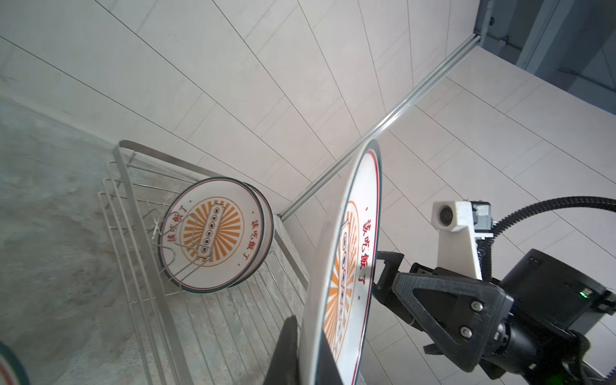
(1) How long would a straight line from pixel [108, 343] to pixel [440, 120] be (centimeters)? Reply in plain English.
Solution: The distance from pixel [108, 343] to pixel [440, 120] is 98.3 centimeters.
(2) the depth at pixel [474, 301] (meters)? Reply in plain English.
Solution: From where the picture was taken, pixel [474, 301] is about 0.175 meters away.
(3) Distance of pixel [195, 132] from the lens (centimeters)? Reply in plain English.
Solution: The estimated depth of pixel [195, 132] from the camera is 53.9 centimeters.
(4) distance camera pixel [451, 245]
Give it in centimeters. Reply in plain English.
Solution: From the lens, pixel [451, 245] is about 23.9 centimeters away.
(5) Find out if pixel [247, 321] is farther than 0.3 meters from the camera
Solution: Yes.
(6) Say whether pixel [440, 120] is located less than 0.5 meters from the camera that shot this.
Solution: No.
